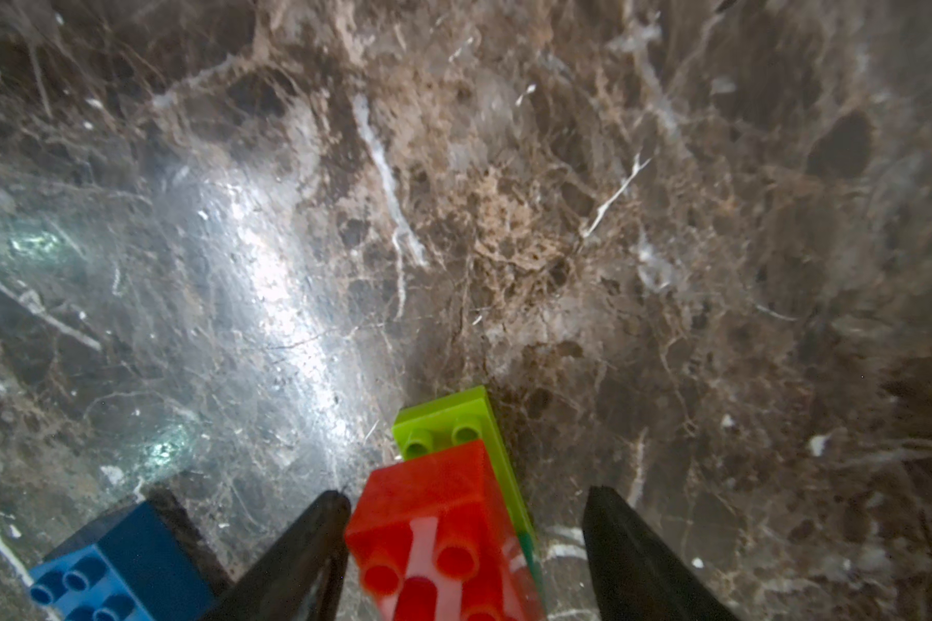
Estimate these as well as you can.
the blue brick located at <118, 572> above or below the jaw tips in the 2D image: below
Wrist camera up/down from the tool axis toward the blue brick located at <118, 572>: down
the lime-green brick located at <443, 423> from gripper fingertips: 1 inch
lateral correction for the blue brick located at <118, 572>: left
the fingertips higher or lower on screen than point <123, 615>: higher
